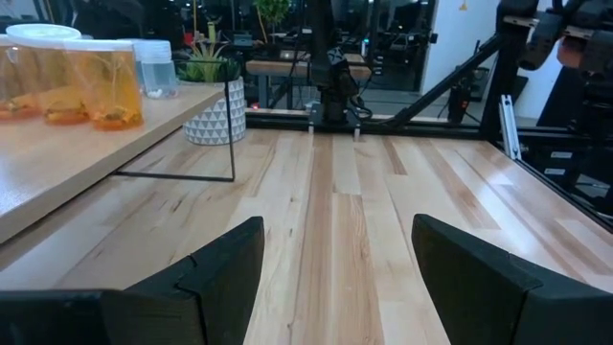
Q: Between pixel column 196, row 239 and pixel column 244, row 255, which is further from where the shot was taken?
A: pixel column 196, row 239
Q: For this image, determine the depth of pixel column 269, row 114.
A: 79.0 centimeters
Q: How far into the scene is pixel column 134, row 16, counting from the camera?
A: 37.8 centimeters
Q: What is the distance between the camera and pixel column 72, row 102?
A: 25.3 centimeters
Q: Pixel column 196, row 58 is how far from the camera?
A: 58.8 centimeters
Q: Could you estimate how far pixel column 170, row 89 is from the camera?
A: 36.5 centimeters
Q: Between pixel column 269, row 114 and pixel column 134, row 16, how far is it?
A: 42.9 centimeters
